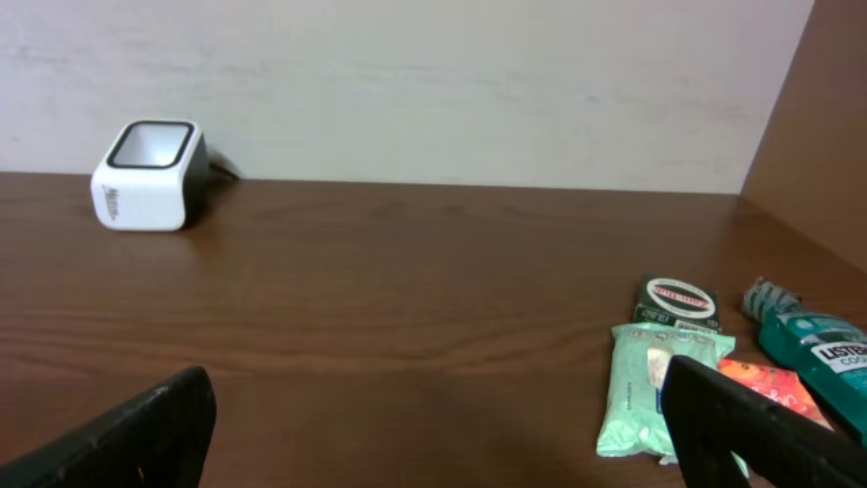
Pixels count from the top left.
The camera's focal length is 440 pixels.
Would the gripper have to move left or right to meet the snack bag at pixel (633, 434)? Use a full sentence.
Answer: To bring the tool in line with the snack bag at pixel (633, 434), nudge it right.
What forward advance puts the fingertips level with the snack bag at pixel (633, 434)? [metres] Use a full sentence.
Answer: Projected onto the approach axis, the distance from the fingertips to the snack bag at pixel (633, 434) comes to 0.127 m.
